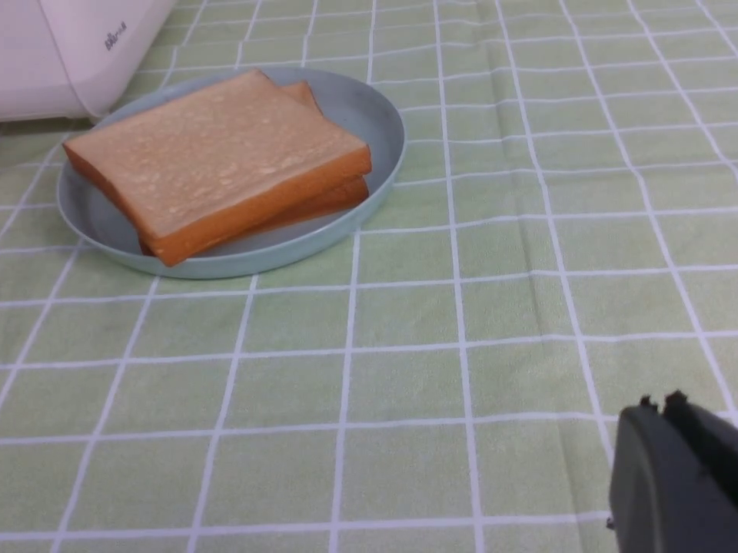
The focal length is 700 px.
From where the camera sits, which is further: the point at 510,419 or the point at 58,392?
the point at 58,392

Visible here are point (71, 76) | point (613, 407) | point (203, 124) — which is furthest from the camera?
point (71, 76)

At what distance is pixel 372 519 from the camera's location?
0.769 ft

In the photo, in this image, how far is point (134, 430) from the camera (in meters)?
0.27

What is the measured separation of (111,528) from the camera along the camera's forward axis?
24.4 centimetres

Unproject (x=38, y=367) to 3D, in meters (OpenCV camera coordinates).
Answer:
(-0.142, 0.039, 0.305)

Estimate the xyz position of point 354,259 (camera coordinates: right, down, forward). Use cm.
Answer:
(-0.7, -0.8, 33.5)

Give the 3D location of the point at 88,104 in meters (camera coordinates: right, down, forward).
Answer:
(-0.167, -0.103, 0.425)

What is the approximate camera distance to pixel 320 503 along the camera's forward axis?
24.1 centimetres

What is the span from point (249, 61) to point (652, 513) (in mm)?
479

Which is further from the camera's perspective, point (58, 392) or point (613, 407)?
point (58, 392)

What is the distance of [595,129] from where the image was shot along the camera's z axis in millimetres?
394

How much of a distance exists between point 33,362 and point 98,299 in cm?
4.2

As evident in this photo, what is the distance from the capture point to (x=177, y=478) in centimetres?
25.5

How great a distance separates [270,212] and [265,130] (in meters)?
0.06

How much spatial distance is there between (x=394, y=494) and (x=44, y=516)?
125 mm

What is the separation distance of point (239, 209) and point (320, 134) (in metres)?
0.06

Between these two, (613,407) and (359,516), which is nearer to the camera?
(359,516)

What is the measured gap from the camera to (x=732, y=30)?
0.46m

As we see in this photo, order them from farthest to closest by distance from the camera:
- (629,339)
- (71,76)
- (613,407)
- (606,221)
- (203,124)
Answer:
(71,76) > (203,124) > (606,221) > (629,339) > (613,407)

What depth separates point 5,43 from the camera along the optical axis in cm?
39.7

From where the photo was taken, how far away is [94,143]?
367mm

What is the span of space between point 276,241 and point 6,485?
0.498 feet
